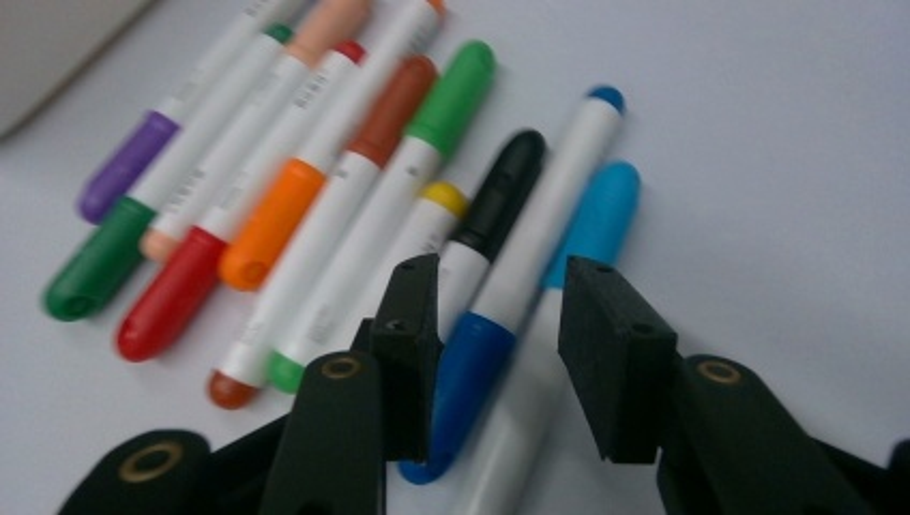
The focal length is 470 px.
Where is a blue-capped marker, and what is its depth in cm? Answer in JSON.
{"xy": [481, 342], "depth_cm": 13.1}
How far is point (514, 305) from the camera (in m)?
0.136
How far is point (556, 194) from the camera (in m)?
0.149
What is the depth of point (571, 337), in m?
0.094
